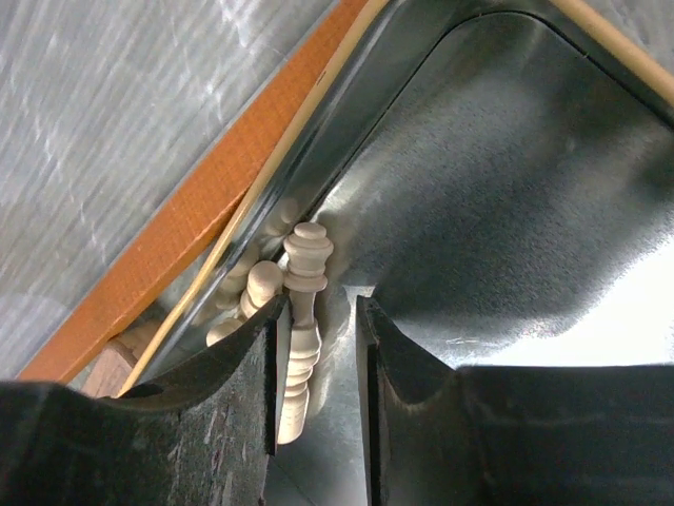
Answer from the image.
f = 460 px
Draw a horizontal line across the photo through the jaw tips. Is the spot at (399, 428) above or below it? Below
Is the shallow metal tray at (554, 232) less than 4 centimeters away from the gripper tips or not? No
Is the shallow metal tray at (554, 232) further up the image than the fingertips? Yes
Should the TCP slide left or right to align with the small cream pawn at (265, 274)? Left
